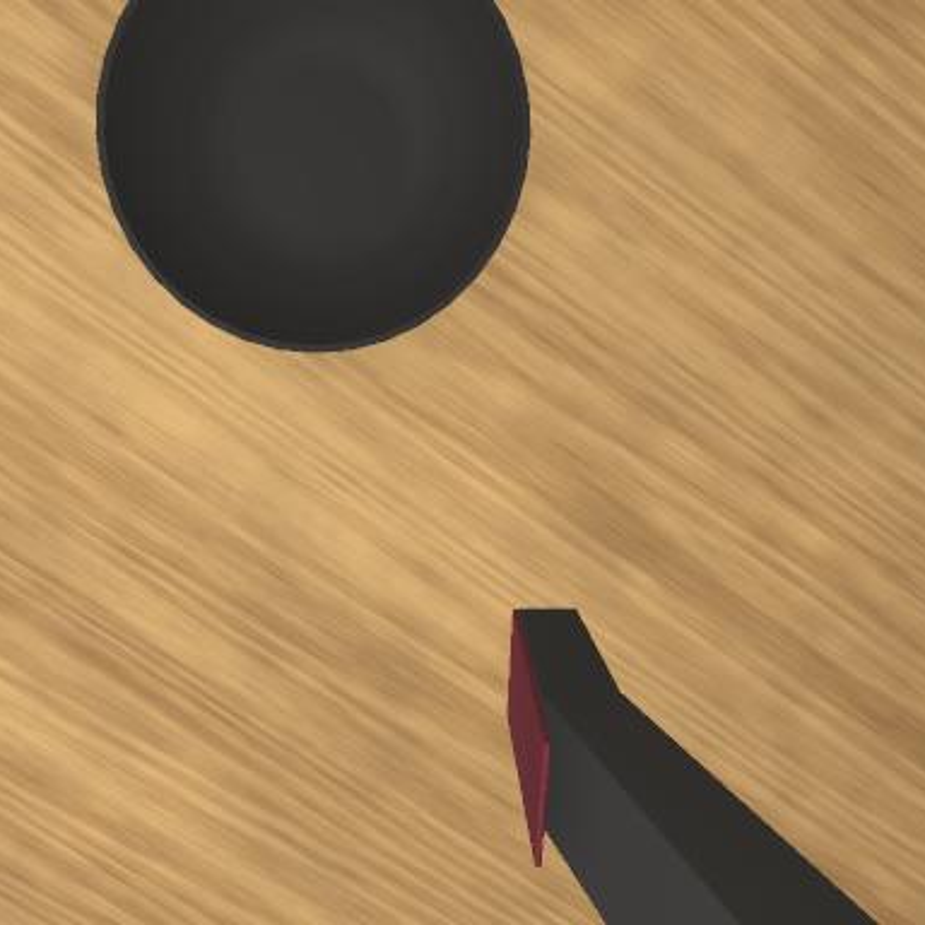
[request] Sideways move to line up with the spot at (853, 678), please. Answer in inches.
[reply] 9.6 to the right
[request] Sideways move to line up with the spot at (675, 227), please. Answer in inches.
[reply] 5.8 to the right
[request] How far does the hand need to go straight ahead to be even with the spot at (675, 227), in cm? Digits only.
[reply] 26.5
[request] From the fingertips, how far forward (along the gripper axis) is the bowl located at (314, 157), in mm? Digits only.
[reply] 264
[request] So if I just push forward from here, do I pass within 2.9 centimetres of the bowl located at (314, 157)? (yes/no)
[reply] no
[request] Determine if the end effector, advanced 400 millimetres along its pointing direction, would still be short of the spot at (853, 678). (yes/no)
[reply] no
